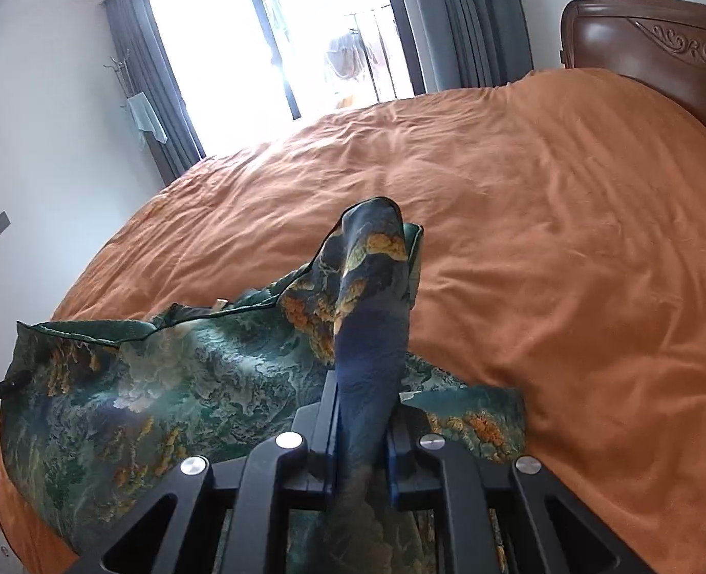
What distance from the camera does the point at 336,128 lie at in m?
0.92

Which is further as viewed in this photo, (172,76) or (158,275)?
(172,76)

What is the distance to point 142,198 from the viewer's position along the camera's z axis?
6.260ft

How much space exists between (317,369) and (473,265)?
19.0 centimetres

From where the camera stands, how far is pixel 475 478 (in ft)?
0.19

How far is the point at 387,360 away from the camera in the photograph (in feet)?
0.28

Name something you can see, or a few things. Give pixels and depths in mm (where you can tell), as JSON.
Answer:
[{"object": "headboard", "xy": [671, 55]}, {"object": "cloth", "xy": [210, 392]}, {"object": "window", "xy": [288, 34]}, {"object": "bed", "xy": [570, 275], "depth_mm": 246}]

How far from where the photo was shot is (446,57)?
1502 mm

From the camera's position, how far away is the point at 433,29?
1.39 m

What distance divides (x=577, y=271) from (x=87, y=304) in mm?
844

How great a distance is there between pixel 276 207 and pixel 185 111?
2221mm

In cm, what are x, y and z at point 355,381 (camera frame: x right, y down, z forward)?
(0.1, 2.6, 8.5)

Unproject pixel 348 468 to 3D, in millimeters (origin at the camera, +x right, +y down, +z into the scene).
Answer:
(-1, 48, 73)

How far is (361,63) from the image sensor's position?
1987 mm

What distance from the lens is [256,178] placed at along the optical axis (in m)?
0.71

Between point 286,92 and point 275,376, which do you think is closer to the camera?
point 275,376

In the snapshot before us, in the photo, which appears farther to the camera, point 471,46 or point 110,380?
point 471,46

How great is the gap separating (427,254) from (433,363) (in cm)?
14.5
